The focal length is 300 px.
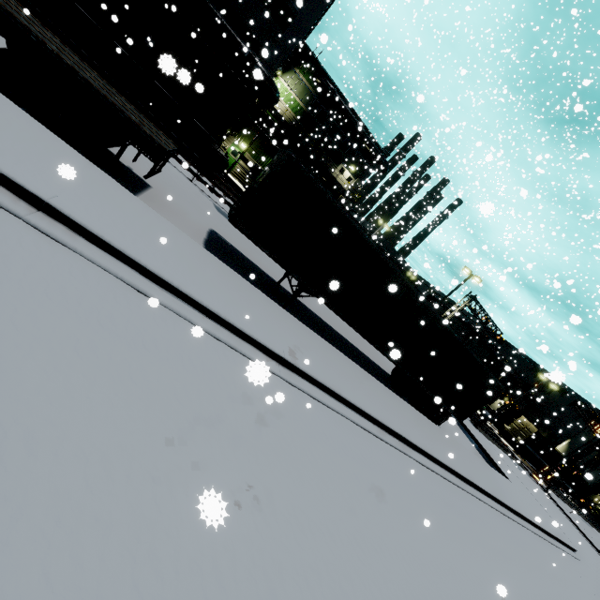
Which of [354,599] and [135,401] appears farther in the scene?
[354,599]

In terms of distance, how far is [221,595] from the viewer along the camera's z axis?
106 inches

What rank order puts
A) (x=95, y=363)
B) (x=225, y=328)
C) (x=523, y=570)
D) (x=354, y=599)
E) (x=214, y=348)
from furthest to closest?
1. (x=523, y=570)
2. (x=225, y=328)
3. (x=214, y=348)
4. (x=354, y=599)
5. (x=95, y=363)

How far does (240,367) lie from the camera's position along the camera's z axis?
5652 mm

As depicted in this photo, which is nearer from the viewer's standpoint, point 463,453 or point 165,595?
point 165,595

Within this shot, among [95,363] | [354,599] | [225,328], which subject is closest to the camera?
[95,363]

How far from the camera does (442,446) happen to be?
11.8 m

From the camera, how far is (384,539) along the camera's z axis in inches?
200

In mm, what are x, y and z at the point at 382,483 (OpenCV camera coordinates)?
(1767, 3947, 6461)

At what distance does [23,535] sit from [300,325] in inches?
305

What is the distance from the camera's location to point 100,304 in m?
4.16

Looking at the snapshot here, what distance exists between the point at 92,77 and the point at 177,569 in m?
10.4

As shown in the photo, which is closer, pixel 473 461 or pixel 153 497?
pixel 153 497

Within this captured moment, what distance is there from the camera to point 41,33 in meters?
7.08

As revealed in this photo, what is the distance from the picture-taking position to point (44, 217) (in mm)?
4504

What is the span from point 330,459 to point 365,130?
130 feet

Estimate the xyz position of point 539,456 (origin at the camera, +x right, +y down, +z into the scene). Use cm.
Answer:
(3528, 2299, 4419)

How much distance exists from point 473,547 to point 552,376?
666 centimetres

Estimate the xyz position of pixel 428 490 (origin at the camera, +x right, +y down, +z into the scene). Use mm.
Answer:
(3508, 5192, 8164)

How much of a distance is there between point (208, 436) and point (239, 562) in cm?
136

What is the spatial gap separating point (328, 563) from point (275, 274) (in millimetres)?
11514

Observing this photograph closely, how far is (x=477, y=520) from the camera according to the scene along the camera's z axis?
9344 mm

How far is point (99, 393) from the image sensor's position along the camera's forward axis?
321 cm
